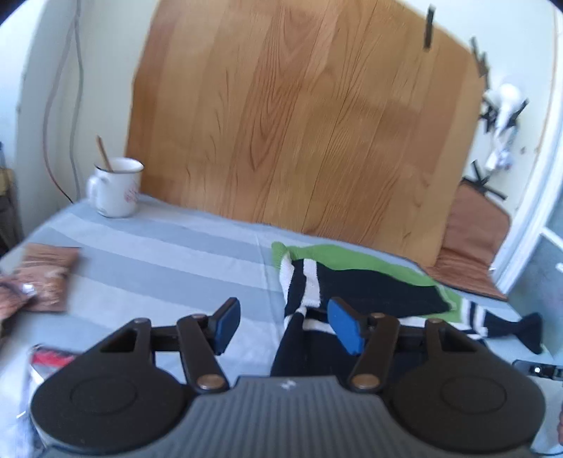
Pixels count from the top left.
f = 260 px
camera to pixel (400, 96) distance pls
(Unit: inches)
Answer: 17.2 in.
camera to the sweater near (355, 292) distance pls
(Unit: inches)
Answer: 14.1 in.
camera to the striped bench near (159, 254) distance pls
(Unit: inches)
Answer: 12.9 in.
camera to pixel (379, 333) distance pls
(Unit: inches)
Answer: 3.4 in.
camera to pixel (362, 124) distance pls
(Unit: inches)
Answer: 18.2 in.
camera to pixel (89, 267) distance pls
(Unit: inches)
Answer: 9.9 in.
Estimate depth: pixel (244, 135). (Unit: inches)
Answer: 17.9 in.
